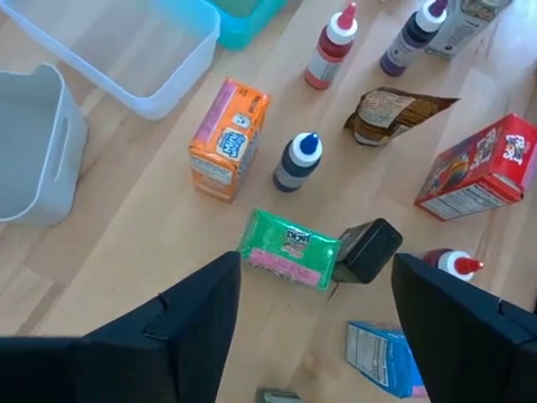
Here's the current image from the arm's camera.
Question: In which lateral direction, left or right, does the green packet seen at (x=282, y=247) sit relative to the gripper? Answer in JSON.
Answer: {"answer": "left"}

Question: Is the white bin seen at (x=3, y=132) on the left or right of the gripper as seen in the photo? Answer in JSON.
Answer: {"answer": "left"}

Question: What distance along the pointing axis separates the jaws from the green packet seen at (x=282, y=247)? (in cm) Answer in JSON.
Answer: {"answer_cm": 14.1}

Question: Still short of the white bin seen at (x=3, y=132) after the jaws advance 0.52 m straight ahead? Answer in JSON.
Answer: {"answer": false}

